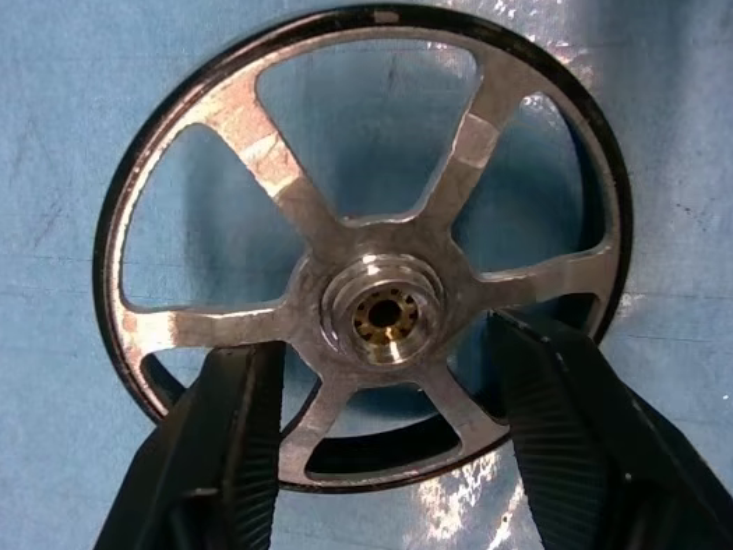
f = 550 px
The spoked rotor at pixel x=365, y=247 sits 0.090 m from the camera.
The nearer to the camera, of pixel x=327, y=253 and pixel x=613, y=351, is pixel x=327, y=253.
The estimated depth of pixel x=13, y=23 from the camera is 0.114 m.
Measured from the camera, pixel x=224, y=23 is 0.108 m away.
Pixel x=309, y=71 sits 0.108 m from the camera.
The distance between the lens and pixel x=194, y=173 is 0.117 m.
Pixel x=309, y=87 appears at a camera distance of 0.109 m.
